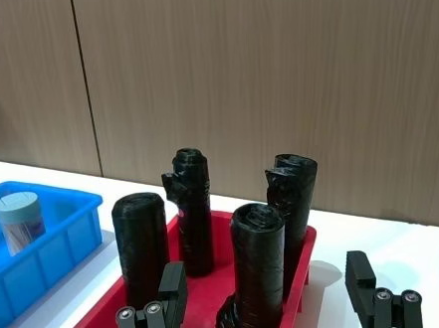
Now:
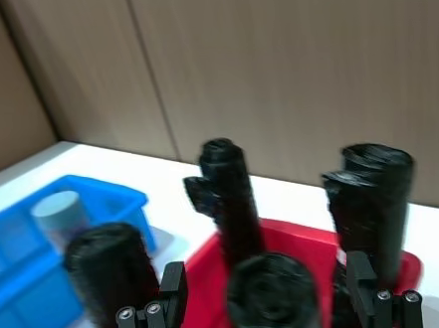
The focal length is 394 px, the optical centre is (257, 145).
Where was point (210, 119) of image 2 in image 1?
[141, 141]
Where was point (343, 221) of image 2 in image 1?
[275, 199]
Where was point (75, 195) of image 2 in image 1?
[34, 194]
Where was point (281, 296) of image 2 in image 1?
[264, 220]
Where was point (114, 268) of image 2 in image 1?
[149, 218]
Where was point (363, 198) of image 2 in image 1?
[289, 183]
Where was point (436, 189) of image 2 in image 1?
[316, 196]
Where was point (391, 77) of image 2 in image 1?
[291, 117]
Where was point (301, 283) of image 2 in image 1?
[274, 214]
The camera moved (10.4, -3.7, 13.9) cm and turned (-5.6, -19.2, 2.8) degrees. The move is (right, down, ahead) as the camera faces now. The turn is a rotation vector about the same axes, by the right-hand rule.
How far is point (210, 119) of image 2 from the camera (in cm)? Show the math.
Same point in image 1: (141, 141)
Lens distortion: small
With the camera's turn undone = (141, 141) rotated by (5.6, 19.2, -2.8) degrees = (275, 105)
Parallax in x = 275 - 210 = 65 px
Pixels from centre = 275 - 257 = 18 px
Depth = (focal length · move right - pixels from centre · move ahead) / parallax = (394 · 10.4 - 18 · 13.9) / 65 = (4097.6 - 250.2) / 65 = 3847.4 / 65 = 59.2 cm
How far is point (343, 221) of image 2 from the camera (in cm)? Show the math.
Same point in image 1: (275, 199)
Lens distortion: small
With the camera's turn undone = (275, 199) rotated by (5.6, 19.2, -2.8) degrees = (416, 158)
Parallax in x = 416 - 343 = 73 px
Pixels from centre = 416 - 257 = 159 px
Depth = (focal length · move right - pixels from centre · move ahead) / parallax = (394 · 10.4 - 159 · 13.9) / 73 = (4097.6 - 2210.1) / 73 = 1887.5 / 73 = 25.9 cm
